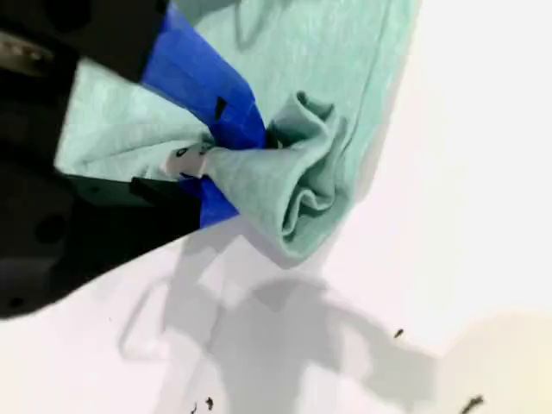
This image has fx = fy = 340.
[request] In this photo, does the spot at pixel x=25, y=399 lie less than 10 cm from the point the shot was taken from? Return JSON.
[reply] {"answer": false}
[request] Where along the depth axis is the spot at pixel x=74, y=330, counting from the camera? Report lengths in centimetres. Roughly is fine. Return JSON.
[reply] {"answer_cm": 18}
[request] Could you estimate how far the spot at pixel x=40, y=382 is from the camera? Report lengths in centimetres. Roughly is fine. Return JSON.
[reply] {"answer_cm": 18}
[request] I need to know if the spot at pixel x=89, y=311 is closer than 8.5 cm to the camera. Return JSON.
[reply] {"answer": false}
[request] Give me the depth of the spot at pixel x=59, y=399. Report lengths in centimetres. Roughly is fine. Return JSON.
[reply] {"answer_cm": 17}
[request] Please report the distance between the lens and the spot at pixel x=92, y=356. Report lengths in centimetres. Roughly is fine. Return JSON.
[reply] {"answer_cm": 17}
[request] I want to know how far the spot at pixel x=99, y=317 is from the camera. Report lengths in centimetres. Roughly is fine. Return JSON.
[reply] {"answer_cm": 17}
